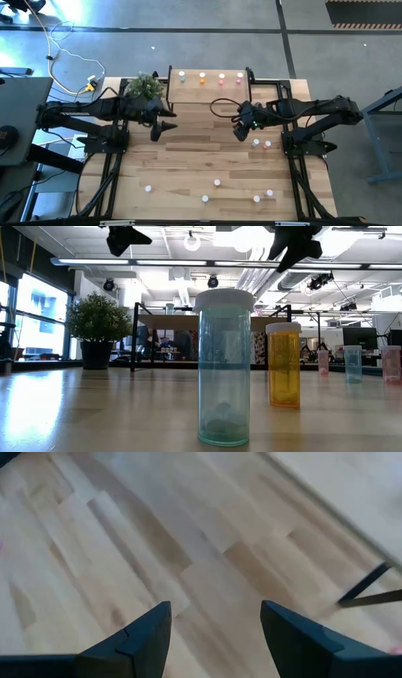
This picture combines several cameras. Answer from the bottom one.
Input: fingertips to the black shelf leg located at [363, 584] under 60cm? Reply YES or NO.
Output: YES.
